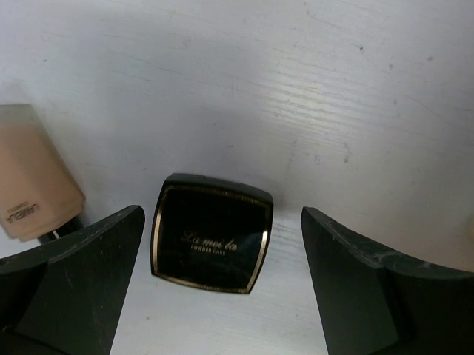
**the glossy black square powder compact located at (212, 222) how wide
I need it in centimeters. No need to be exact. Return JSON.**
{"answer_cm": 7}

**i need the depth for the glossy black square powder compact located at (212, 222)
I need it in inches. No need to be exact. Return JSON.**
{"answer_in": 6}

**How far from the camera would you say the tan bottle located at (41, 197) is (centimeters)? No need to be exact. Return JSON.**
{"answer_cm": 15}

